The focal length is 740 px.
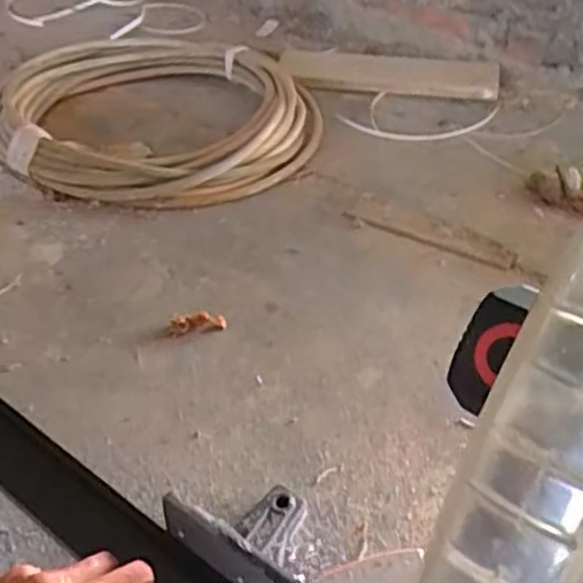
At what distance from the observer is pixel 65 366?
0.733 metres

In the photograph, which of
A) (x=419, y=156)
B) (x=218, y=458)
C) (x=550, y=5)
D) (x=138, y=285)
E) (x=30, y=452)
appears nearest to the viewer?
(x=30, y=452)

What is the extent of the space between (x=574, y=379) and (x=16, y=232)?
84.5 cm

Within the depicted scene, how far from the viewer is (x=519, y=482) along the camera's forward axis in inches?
5.96

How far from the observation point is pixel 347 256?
847 mm

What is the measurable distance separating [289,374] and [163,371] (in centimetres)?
12.2

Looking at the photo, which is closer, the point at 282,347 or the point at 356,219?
the point at 282,347

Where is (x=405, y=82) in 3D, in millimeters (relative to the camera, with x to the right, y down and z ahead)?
(173, -316, 1119)

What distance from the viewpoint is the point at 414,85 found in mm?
1115

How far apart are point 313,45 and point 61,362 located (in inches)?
30.45

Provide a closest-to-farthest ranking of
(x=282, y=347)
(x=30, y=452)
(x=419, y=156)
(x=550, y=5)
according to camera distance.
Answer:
1. (x=30, y=452)
2. (x=282, y=347)
3. (x=419, y=156)
4. (x=550, y=5)

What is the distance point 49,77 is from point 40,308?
18.77 inches

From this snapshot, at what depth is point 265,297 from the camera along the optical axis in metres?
0.798

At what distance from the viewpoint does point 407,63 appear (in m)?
1.146

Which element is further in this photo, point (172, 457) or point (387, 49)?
point (387, 49)

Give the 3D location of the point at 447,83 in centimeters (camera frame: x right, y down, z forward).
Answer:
(23.5, -31.5, 111.7)

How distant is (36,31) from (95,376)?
895mm

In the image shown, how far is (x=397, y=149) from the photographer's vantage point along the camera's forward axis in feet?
3.217

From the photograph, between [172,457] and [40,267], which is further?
[40,267]

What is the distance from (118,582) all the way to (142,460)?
0.239 m

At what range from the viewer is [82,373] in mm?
724

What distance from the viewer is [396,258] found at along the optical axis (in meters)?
0.826

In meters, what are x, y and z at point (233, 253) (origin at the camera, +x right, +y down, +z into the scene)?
(-0.065, -0.043, 0.844)
